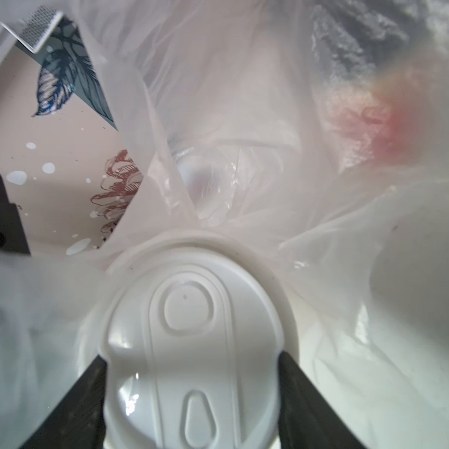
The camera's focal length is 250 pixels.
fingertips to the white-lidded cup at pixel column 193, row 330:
1.6 cm
